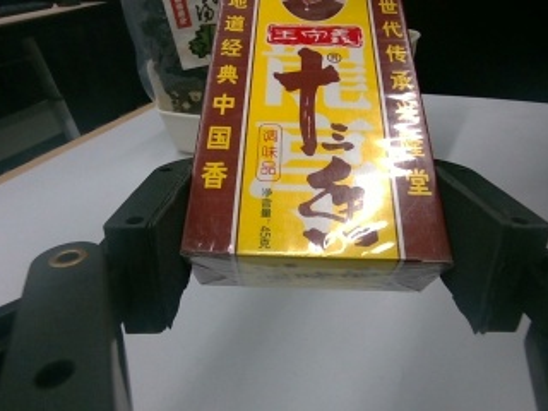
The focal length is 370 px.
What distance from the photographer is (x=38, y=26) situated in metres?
1.094

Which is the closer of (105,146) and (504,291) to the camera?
(504,291)

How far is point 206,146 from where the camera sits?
0.083 m

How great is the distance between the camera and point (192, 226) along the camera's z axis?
0.244 feet

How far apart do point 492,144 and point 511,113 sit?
7.8 cm

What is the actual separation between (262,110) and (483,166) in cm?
28.1

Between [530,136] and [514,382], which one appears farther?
[530,136]

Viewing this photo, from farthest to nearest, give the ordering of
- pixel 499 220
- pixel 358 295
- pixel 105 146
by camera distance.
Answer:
pixel 105 146 → pixel 358 295 → pixel 499 220

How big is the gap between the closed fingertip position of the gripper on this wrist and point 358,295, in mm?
126

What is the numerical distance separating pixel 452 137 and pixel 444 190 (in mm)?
312

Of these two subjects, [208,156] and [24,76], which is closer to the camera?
[208,156]

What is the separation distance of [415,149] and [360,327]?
0.449 ft

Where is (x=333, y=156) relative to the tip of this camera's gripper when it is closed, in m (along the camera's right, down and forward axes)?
(0.004, -0.006, -0.025)

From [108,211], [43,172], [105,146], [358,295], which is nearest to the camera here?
[358,295]

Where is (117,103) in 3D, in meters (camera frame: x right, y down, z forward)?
(-0.977, -0.637, 2.354)

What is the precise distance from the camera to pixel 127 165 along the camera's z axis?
1.297ft

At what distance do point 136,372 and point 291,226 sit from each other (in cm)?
16.1

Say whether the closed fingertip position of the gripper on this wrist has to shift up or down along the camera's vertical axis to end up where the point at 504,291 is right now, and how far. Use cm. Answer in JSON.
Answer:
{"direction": "down", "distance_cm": 2.0}

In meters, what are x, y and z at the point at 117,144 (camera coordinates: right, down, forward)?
(-0.184, -0.072, 0.445)

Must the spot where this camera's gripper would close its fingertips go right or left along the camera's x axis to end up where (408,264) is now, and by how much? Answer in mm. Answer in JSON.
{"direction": "right", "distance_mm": 18}

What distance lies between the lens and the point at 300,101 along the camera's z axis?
0.294 ft

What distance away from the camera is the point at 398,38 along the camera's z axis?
99 millimetres

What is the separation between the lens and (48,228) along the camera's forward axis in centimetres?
31.5

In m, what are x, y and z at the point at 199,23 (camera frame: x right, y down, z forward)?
(-0.067, -0.165, 0.337)

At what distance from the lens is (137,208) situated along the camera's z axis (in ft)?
0.228

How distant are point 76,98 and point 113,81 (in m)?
0.260

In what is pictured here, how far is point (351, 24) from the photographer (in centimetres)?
10.2
